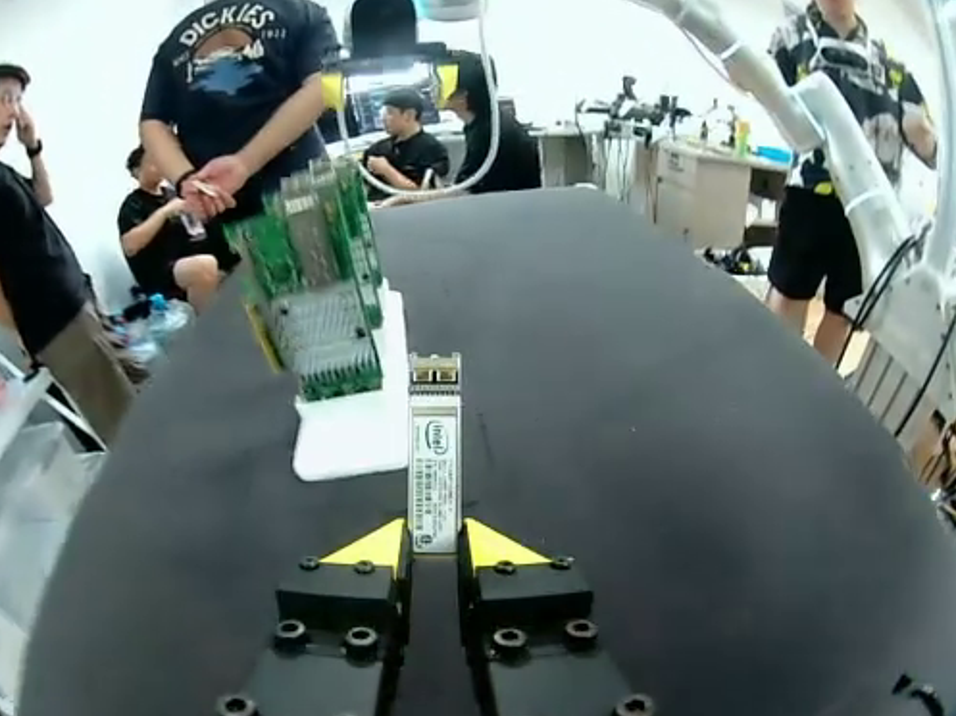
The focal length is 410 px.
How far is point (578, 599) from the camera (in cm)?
6.9
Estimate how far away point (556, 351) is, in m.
0.312
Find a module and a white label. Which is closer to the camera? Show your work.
Module: pixel (308, 251), depth: about 19.0 cm
White label: pixel (433, 430), depth: about 10.9 cm
Comparison: 10.9 < 19.0
Closer: white label
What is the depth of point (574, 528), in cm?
19.1
